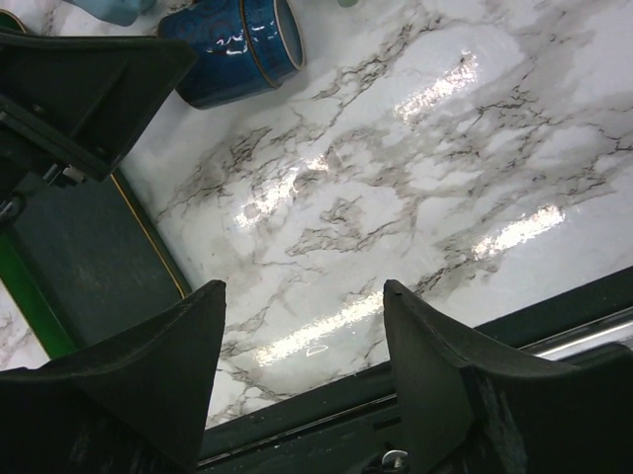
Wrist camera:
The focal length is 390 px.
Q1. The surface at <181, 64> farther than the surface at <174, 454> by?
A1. About 11.3 centimetres

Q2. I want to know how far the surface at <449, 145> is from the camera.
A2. About 27.0 centimetres

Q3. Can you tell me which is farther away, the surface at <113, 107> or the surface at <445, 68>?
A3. The surface at <445, 68>

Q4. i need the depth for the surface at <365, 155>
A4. About 28.7 centimetres

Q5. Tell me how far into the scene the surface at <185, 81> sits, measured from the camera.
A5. About 25.1 centimetres

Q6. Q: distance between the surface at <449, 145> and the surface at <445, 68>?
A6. About 5.1 centimetres

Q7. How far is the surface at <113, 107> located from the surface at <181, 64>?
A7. About 4.3 centimetres

